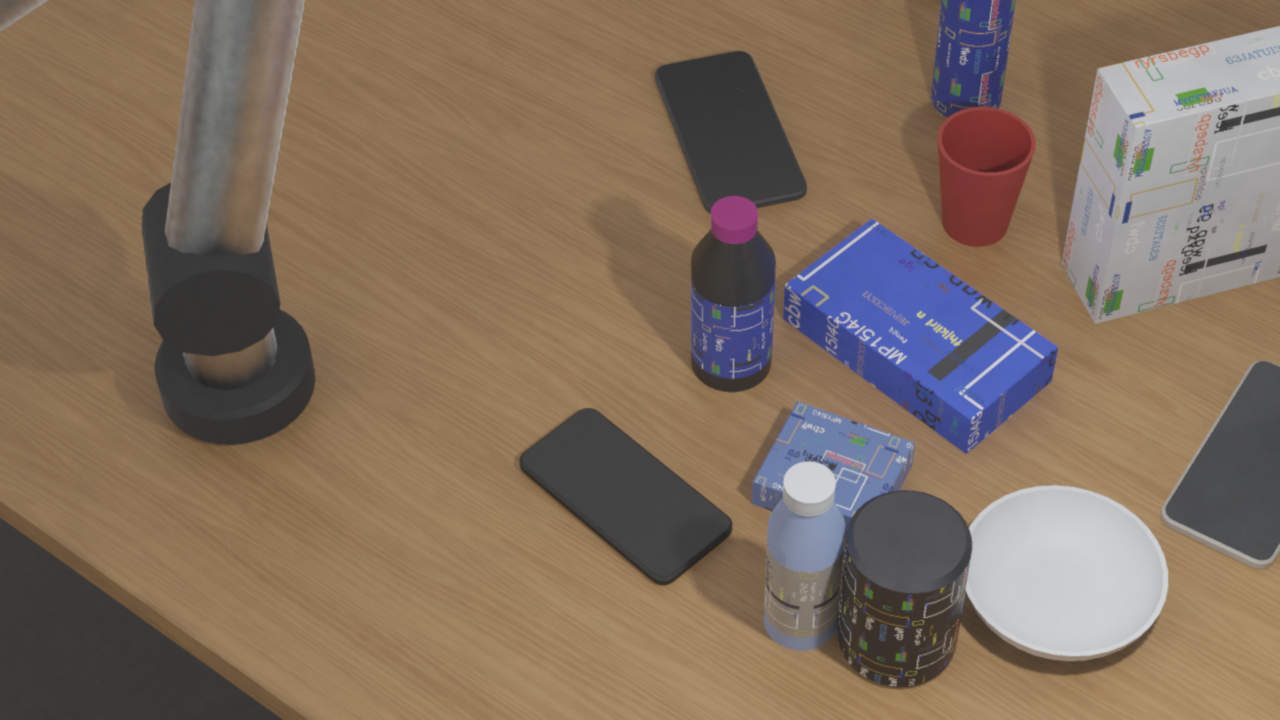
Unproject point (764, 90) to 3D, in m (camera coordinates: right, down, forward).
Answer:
(0.094, -0.204, 1.724)

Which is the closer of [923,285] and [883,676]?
[883,676]

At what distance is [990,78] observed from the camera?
5.487ft

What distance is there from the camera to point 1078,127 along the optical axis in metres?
1.70

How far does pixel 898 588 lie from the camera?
1.31 metres

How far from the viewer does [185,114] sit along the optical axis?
1350 mm

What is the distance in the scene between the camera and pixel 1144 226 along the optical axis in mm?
1513

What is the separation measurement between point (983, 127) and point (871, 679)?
43.3 centimetres

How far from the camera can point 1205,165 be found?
1484mm

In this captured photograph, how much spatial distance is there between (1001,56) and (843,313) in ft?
0.85

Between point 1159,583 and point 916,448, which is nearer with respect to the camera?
point 1159,583

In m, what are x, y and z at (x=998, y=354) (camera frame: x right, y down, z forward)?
(0.239, -0.004, 1.515)

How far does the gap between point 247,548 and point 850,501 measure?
0.39 metres

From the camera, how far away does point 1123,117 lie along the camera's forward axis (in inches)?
57.03

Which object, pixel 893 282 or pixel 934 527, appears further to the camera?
pixel 893 282

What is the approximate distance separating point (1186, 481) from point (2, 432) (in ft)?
2.59

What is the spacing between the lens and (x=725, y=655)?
55.56 inches
